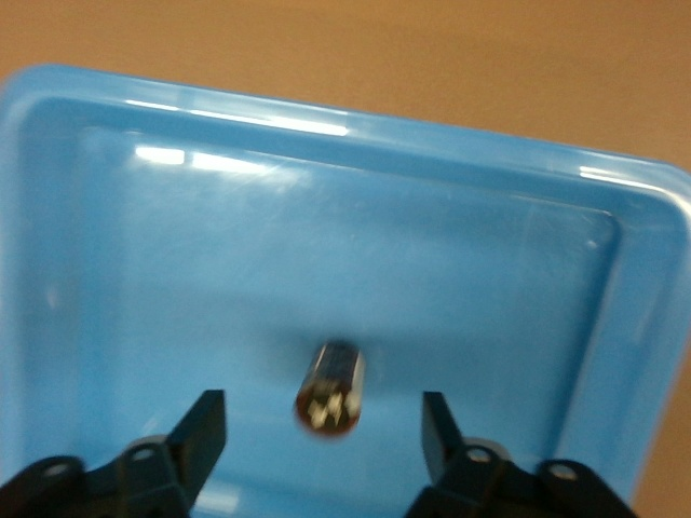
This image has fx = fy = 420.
1. Could you estimate how far pixel column 340, row 46 is from the camera?
Roughly 20.2 centimeters
2. Which object has the greater depth, pixel column 491, row 299 or pixel column 531, row 141?
Pixel column 491, row 299
3. Is it the case that pixel column 600, row 182 lies farther from the camera than pixel column 550, row 206?
No
4. Pixel column 181, row 235 — depth?
Roughly 22.4 centimeters
